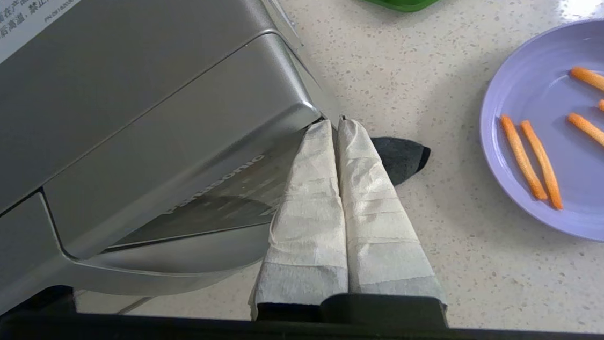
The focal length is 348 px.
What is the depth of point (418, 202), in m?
0.353
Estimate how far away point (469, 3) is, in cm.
37.3
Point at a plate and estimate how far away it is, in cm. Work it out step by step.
Position in the image: (544, 206)
Endpoints: (559, 26), (559, 229)
Span in pixels = 229 - 26 = 203 px
Physical span ≈ 18.7 cm
Depth = focal length * physical span / span in pixels = 348 * 18.7 / 203 = 32.1 cm
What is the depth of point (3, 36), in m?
0.149
